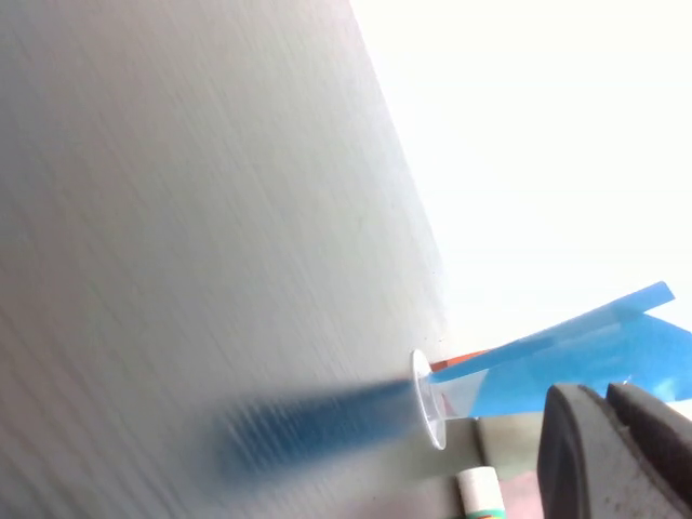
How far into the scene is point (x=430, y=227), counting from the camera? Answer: 64 centimeters
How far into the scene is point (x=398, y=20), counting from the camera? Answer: 56 centimeters
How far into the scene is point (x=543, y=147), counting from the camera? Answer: 61 centimeters
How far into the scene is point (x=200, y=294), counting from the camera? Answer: 13 centimeters
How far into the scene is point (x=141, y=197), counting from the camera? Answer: 12 centimeters
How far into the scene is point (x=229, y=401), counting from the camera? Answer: 13 centimeters
